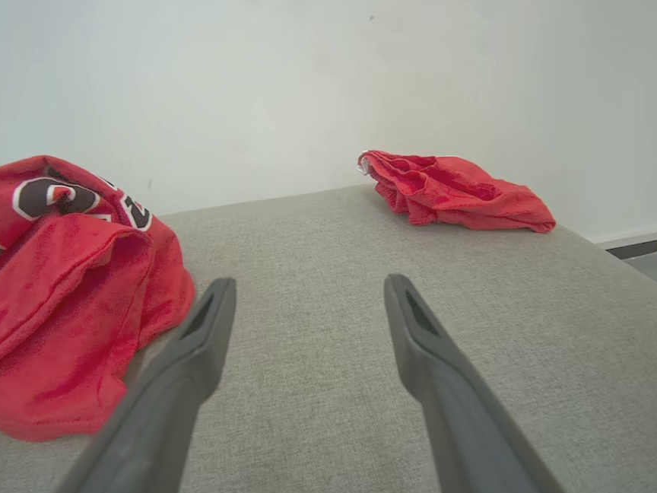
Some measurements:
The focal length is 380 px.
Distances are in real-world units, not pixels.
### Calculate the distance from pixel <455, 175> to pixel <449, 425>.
The 3D distance between pixel <455, 175> and pixel <449, 425> comes to 0.315 meters.

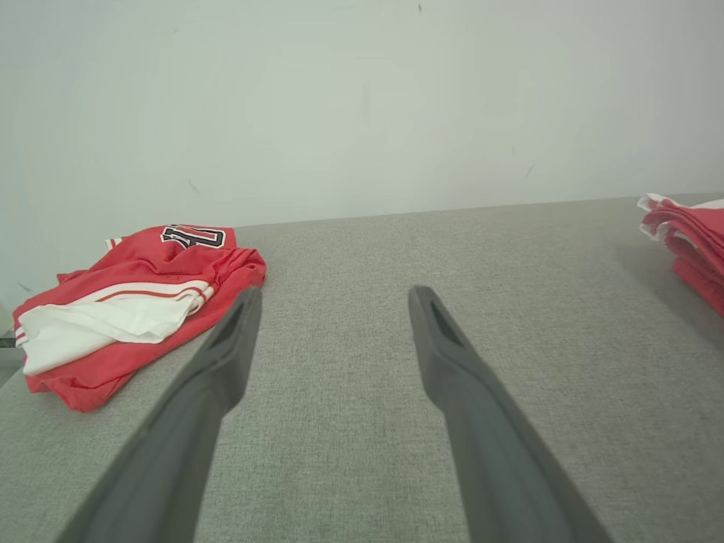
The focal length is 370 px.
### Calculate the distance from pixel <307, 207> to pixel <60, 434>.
The 3D distance between pixel <307, 207> and pixel <60, 434> comes to 0.501 meters.

